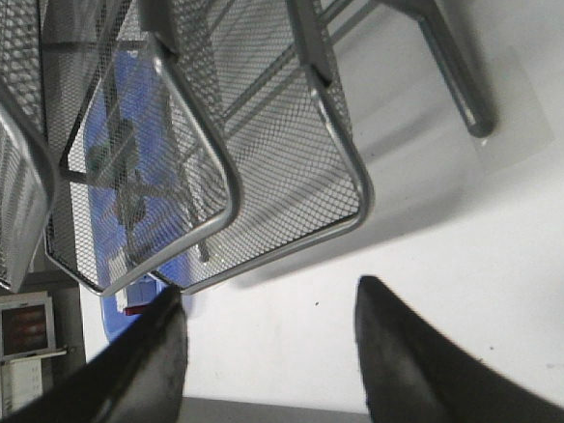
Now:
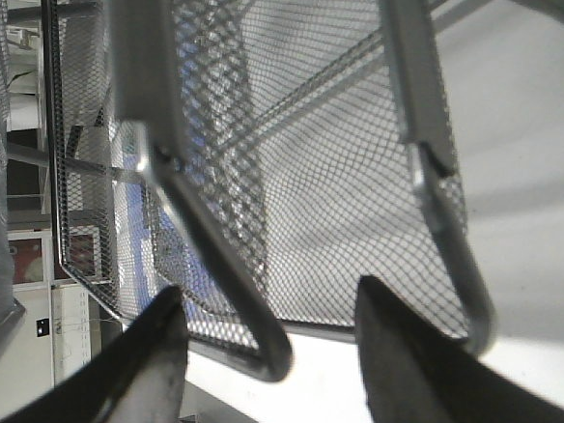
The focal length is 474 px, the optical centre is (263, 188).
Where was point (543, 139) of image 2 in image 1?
[406, 98]
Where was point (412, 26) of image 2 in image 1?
[301, 8]
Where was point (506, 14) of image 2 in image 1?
[377, 21]
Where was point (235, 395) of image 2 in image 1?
[203, 386]
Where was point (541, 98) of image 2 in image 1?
[402, 72]
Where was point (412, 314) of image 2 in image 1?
on the gripper
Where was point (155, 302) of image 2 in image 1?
on the gripper
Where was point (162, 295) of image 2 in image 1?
on the gripper
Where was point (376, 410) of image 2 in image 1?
on the gripper
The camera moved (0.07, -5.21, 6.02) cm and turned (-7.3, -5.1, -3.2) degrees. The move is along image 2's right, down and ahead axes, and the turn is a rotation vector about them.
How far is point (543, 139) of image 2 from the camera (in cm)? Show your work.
In image 1: (406, 98)
Lens distortion: small
Corrected for the turn = (406, 98) rotated by (7.3, 5.1, 3.2) degrees = (466, 39)
Disparity in y = 39 - 139 = -100 px
Pixels from centre = 39 - 188 = -149 px
Depth = (focal length * move down - pixels from centre * move ahead) / disparity = (474 * (-5.21) - (-149) * 6.02) / (-100) = (-2469.54 - (-896.98)) / (-100) = -1572.56 / (-100) = 15.7 cm
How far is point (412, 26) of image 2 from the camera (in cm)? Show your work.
In image 1: (301, 8)
Lens distortion: small
Corrected for the turn = (301, 8) rotated by (7.3, 5.1, 3.2) degrees = (360, -64)
Disparity in y = -64 - 26 = -90 px
Pixels from centre = -64 - 188 = -252 px
Depth = (focal length * move down - pixels from centre * move ahead) / disparity = (474 * (-5.21) - (-252) * 6.02) / (-90) = (-2469.54 - (-1517.04)) / (-90) = -952.5 / (-90) = 10.6 cm
